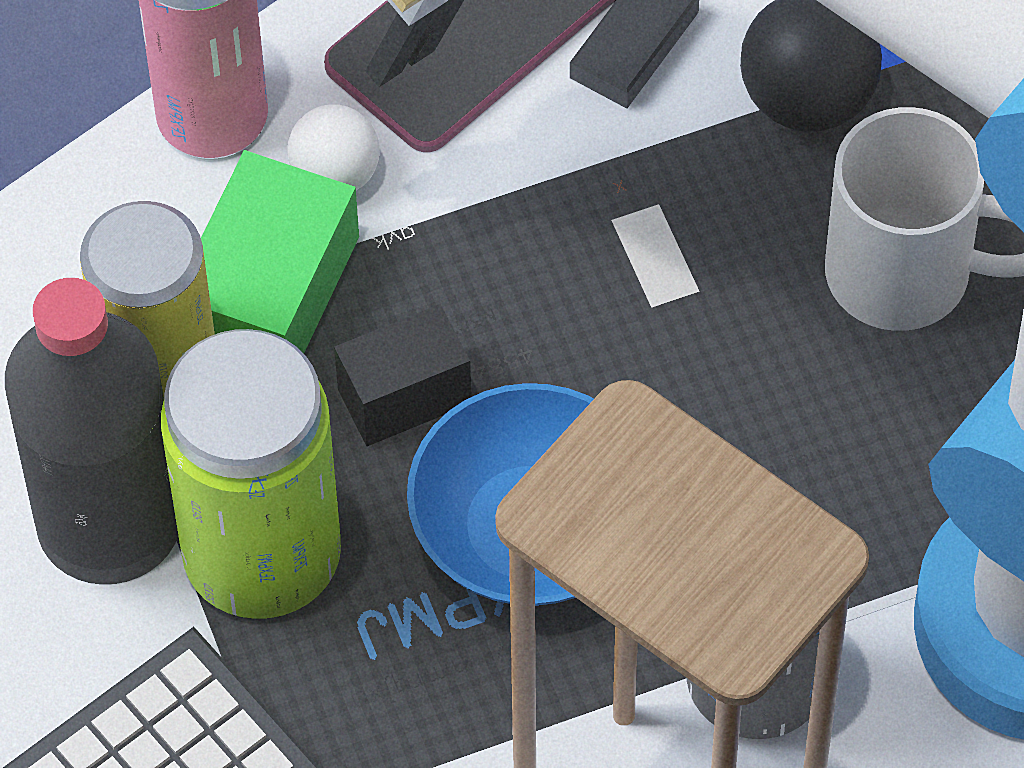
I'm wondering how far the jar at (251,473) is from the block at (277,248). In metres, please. Just about 0.19 meters.
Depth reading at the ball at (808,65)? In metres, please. Somewhere near 2.06 meters.
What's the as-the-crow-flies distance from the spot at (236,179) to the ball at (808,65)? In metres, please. Just about 0.27 meters.
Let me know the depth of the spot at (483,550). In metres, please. Roughly 2.01 meters from the viewpoint.
